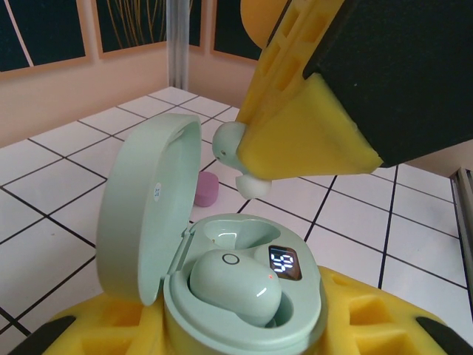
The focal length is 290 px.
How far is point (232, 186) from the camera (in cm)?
47.1
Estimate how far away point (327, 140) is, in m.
0.07
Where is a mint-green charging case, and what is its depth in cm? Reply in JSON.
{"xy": [214, 325], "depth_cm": 5.7}
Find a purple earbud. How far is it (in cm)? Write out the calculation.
Pixel: (206, 189)
Endpoints: (204, 207), (210, 172)
Size in the image = √((210 − 204)² + (207 − 172)²) = 36 px
Real size ≈ 5.5 cm
Distance from the camera = focal length × real size / size in the image = 290 × 5.5 / 36 = 44.3 cm
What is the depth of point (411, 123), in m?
0.07
